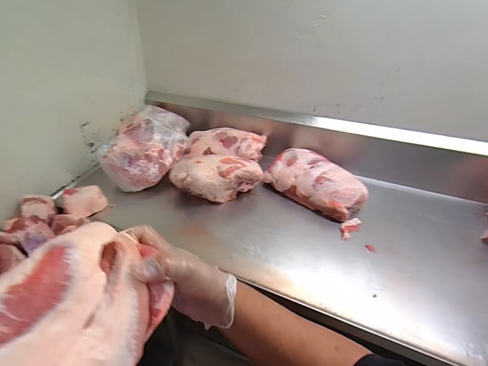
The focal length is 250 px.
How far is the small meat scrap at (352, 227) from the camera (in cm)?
80.4
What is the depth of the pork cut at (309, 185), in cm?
90.4
